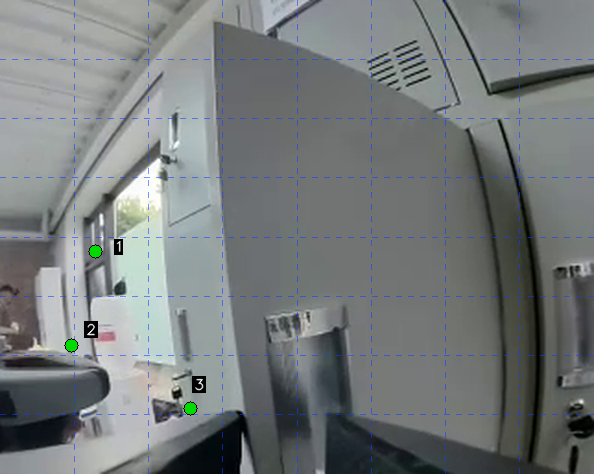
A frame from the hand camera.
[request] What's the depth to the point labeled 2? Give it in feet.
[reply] 9.4
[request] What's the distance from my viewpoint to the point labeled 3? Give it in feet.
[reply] 1.6
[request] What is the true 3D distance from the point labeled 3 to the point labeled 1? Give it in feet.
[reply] 12.5
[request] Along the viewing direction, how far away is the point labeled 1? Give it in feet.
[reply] 10.8
